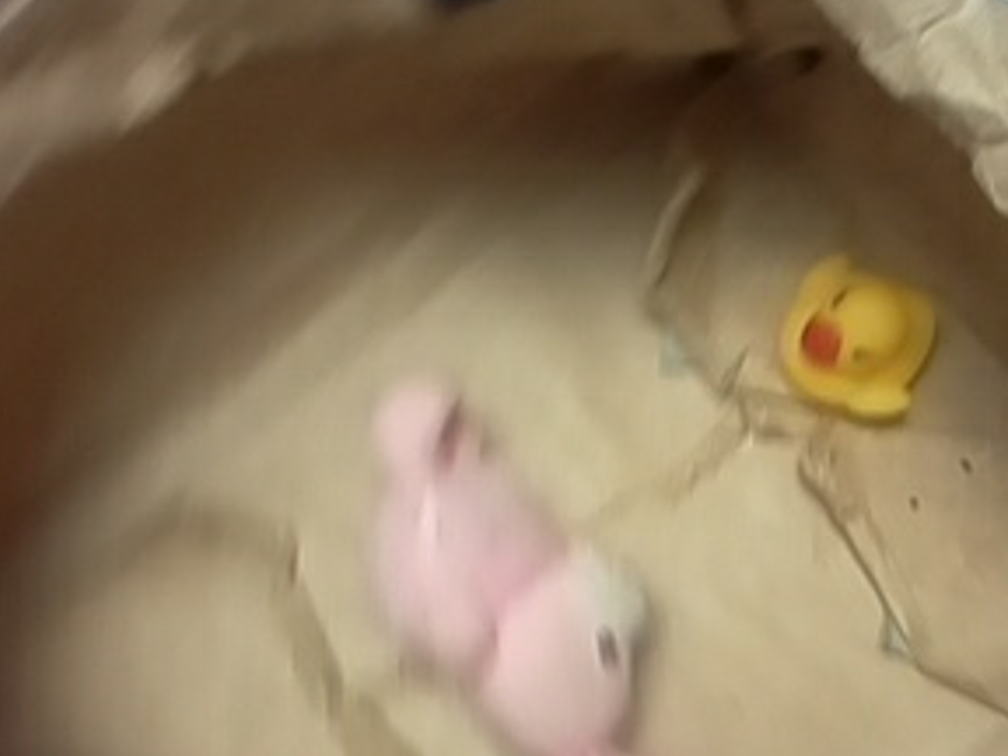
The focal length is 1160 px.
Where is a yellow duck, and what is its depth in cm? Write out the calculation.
Location: (859, 327)
Edge pixels: (827, 403), (885, 280)
Size in pixels = sqrt((885 - 827)**2 + (403 - 280)**2) = 136 px
Physical size ~ 2.8 cm
Distance = focal length * physical size / size in pixels = 1160 * 2.8 / 136 = 23.9 cm
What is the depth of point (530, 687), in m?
0.22
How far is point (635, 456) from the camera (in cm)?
25.4
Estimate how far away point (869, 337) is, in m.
0.24
